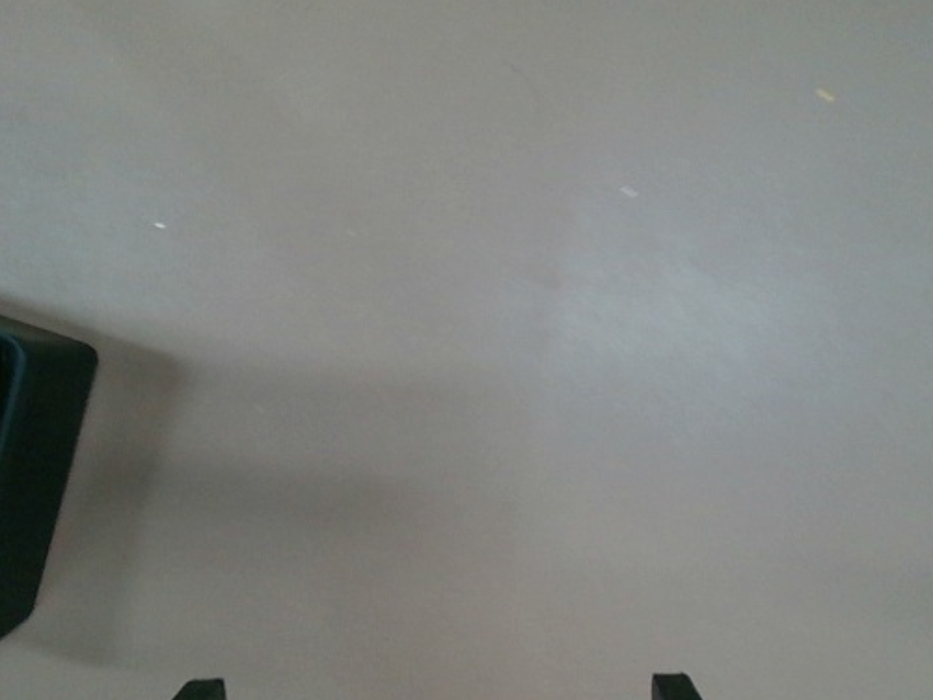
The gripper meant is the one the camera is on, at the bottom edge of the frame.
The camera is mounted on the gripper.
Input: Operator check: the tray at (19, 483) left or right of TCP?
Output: Left, that's it.
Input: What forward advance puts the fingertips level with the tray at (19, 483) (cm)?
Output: It's 29.5 centimetres.
